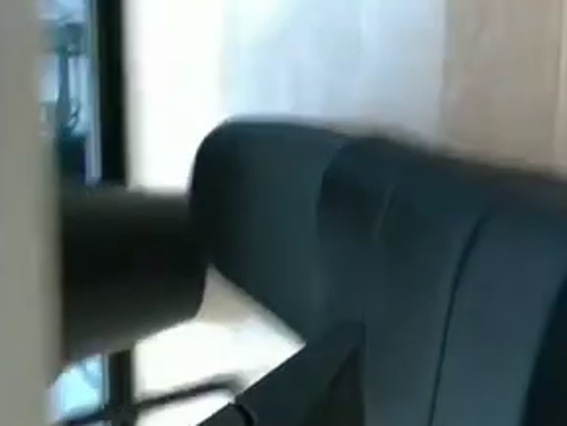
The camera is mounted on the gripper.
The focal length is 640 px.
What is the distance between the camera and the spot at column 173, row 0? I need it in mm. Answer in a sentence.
The spot at column 173, row 0 has a depth from the camera of 390 mm.
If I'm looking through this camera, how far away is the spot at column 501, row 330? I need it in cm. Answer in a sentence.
Measured from the camera, the spot at column 501, row 330 is 15.1 cm away.
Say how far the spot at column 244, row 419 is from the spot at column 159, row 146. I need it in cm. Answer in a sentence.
The direct distance between the spot at column 244, row 419 and the spot at column 159, row 146 works out to 35.3 cm.
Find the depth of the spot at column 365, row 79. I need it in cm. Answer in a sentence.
Along the camera's viewing axis, the spot at column 365, row 79 is 25.3 cm out.
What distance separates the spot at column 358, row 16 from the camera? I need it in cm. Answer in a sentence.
The spot at column 358, row 16 lies at roughly 25.5 cm from the camera.
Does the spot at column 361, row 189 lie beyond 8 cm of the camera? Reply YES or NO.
YES
